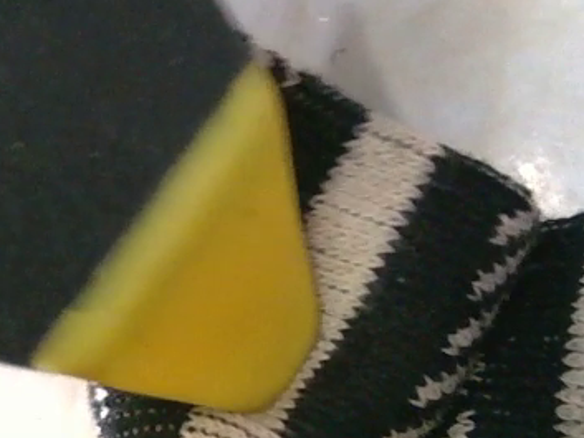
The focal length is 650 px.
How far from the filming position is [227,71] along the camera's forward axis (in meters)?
0.061

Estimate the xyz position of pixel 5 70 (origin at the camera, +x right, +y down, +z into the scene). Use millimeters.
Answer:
(-22, -12, 49)

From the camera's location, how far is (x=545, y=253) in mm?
95

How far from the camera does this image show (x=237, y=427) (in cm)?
7.1

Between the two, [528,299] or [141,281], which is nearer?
[141,281]

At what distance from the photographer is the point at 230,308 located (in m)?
0.067

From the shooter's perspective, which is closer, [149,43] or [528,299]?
[149,43]

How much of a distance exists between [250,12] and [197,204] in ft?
0.332

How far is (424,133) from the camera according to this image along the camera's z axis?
11.9cm

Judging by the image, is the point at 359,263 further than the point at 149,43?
Yes

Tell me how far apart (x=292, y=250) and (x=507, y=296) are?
3.2 centimetres

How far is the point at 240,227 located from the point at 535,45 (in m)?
0.072

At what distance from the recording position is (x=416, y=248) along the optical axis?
0.261 ft

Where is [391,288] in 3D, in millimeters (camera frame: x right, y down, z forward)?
(11, 8, 78)

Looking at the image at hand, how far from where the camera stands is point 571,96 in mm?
108

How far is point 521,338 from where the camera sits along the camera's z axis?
0.090 m

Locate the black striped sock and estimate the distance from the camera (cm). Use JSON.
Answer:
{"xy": [455, 278], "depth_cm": 8.0}
